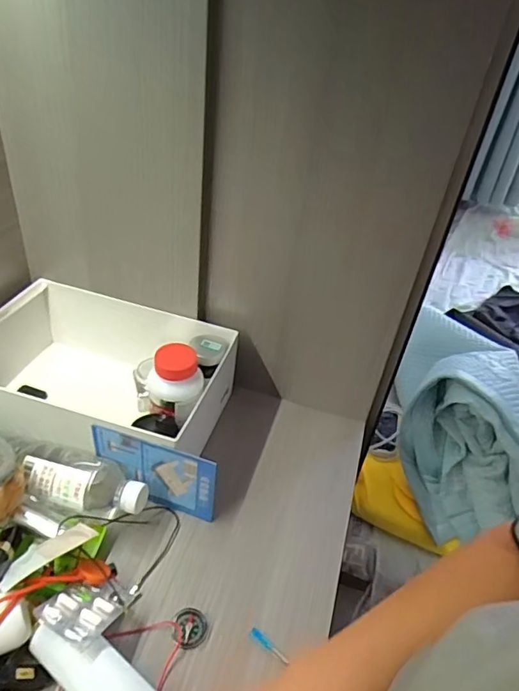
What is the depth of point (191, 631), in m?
0.480
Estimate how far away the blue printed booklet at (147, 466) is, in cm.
55.0
